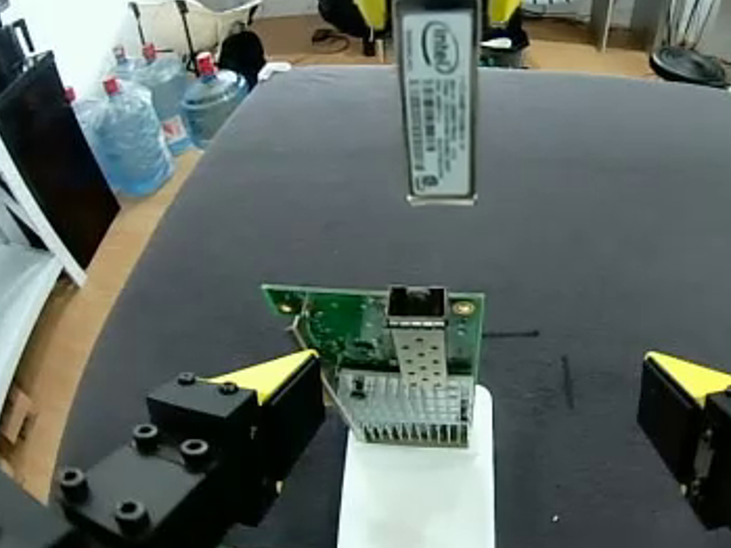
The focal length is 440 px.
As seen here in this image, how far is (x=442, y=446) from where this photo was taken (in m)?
0.23

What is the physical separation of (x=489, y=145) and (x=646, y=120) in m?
0.19

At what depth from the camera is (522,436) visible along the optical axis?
23.1cm

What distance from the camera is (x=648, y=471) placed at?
0.648ft

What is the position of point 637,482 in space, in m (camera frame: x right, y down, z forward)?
(0.141, 0.127, 0.196)

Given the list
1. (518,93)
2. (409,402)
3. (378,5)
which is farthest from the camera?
(518,93)

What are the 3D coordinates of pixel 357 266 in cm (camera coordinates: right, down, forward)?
(-0.6, -0.5, 32.7)

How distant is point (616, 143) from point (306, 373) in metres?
0.41

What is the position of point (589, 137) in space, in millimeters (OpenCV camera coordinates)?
(223, -136, 385)

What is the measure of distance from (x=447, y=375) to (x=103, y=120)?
1.75 meters

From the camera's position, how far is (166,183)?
5.567 ft

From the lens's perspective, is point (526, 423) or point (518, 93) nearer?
point (526, 423)

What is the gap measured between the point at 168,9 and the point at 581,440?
6.760 ft

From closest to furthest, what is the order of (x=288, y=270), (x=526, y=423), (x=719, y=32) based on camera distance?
(x=526, y=423) < (x=288, y=270) < (x=719, y=32)

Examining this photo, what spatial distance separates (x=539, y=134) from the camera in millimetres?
395

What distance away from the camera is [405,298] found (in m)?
0.12

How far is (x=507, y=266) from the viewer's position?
0.31 m

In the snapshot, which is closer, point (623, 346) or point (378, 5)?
point (378, 5)

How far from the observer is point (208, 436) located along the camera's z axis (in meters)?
0.07

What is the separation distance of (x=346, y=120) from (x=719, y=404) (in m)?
0.45

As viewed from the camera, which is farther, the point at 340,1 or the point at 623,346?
the point at 340,1

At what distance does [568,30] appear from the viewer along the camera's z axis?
2.29 metres

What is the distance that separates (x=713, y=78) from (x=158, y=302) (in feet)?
5.60
